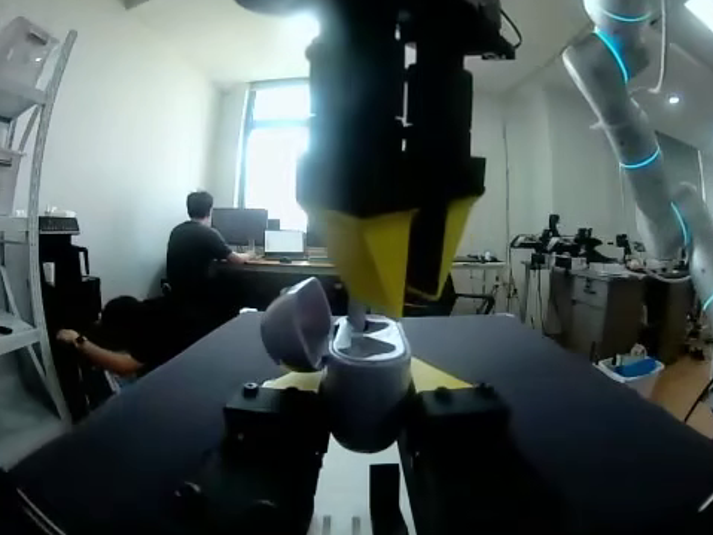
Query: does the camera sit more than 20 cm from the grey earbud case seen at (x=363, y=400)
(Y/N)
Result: N
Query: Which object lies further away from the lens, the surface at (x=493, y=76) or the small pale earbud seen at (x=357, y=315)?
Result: the surface at (x=493, y=76)
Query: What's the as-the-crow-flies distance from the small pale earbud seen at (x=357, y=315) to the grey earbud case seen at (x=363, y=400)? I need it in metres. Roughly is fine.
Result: 0.03 m
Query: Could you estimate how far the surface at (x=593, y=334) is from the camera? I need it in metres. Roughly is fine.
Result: 1.46 m
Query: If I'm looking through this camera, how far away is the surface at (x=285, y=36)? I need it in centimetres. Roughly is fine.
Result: 207 cm
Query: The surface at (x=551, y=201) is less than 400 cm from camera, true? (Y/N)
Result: Y
